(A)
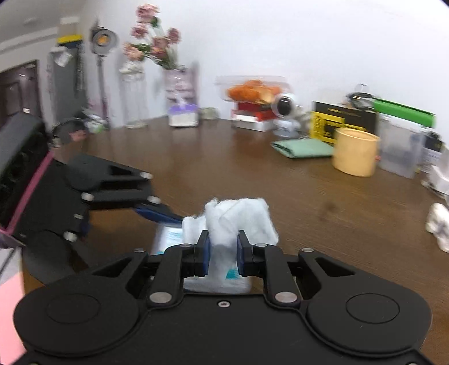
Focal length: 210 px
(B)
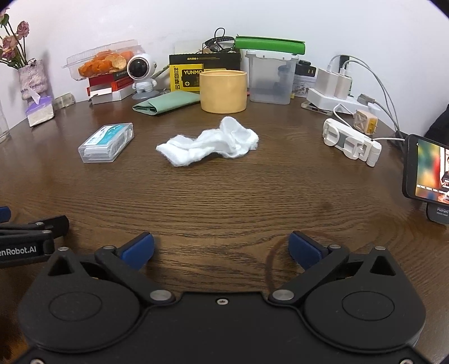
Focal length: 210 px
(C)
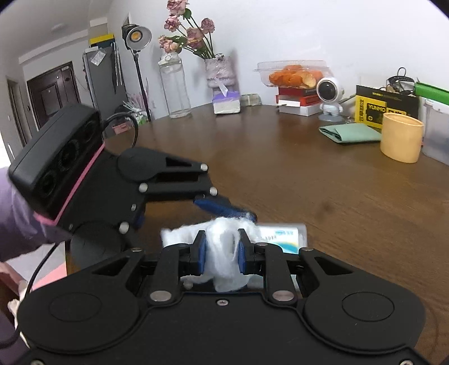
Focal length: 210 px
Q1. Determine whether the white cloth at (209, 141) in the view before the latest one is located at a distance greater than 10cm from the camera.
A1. Yes

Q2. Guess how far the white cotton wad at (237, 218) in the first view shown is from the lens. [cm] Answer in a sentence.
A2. From the lens, the white cotton wad at (237, 218) in the first view shown is about 14.4cm away.

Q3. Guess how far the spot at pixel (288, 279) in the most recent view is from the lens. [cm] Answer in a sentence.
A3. The camera is separated from the spot at pixel (288, 279) in the most recent view by 6.4cm.

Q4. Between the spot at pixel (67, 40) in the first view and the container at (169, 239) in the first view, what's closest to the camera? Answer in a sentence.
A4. The nearer to the camera, of the spot at pixel (67, 40) in the first view and the container at (169, 239) in the first view, is the container at (169, 239) in the first view.

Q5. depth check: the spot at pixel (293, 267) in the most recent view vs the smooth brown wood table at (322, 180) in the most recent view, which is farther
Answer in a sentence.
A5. Out of the spot at pixel (293, 267) in the most recent view and the smooth brown wood table at (322, 180) in the most recent view, the one further from the camera is the smooth brown wood table at (322, 180) in the most recent view.

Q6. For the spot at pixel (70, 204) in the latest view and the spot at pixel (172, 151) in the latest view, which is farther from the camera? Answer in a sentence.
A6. Of the spot at pixel (70, 204) in the latest view and the spot at pixel (172, 151) in the latest view, the more remote from the camera is the spot at pixel (172, 151) in the latest view.

